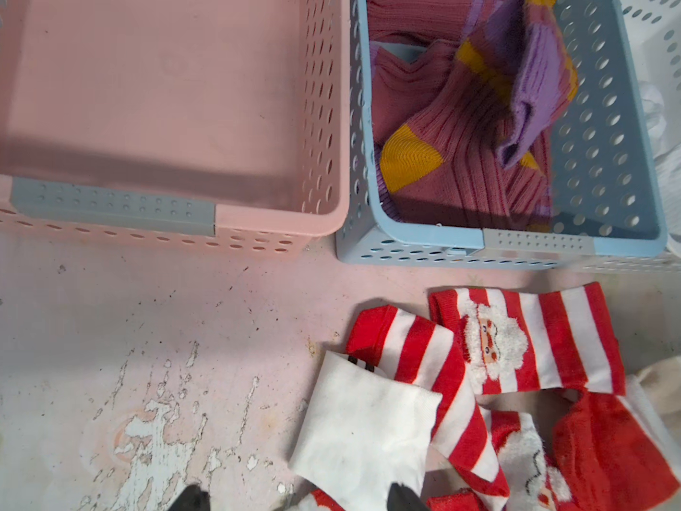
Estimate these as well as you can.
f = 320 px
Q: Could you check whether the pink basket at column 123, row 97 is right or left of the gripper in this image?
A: Left
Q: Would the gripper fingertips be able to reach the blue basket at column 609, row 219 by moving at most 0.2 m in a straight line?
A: No
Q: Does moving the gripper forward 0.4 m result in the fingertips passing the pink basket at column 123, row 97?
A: Yes
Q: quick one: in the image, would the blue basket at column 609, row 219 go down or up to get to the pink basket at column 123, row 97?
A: Up
